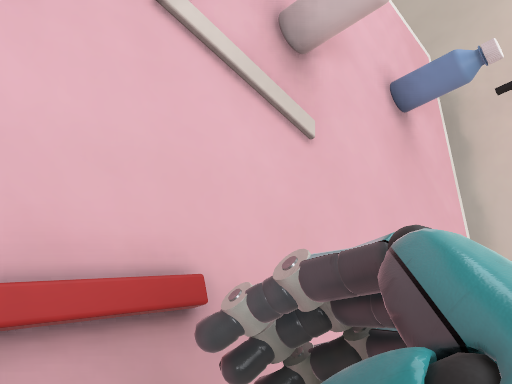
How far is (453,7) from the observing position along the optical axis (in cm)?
102.3

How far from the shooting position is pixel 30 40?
0.712 feet

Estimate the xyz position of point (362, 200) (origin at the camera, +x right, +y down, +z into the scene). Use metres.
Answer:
(0.097, 0.008, 0.433)

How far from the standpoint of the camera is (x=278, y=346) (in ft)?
0.40

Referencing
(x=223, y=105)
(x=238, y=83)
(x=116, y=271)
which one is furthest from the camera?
(x=238, y=83)

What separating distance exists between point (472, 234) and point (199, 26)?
59.7 cm

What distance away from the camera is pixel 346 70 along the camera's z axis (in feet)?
1.70

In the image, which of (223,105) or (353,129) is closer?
(223,105)

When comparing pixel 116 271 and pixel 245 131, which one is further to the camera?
pixel 245 131

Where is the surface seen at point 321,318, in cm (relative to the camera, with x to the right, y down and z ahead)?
(1.6, 3.1, 11.7)

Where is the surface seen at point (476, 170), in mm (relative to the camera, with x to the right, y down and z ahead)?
(368, -36, 795)

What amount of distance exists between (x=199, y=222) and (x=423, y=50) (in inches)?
29.03

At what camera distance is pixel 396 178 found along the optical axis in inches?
20.50

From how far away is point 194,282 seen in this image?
8.88 inches

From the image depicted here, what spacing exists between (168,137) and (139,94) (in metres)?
0.03

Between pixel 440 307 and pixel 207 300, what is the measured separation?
175mm

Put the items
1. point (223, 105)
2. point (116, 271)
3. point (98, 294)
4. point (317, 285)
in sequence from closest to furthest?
point (317, 285) < point (98, 294) < point (116, 271) < point (223, 105)

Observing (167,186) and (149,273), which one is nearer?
(149,273)

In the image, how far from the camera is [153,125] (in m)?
0.26

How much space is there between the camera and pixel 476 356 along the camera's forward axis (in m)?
0.06

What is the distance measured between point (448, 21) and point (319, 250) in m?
0.86

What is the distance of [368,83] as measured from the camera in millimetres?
560
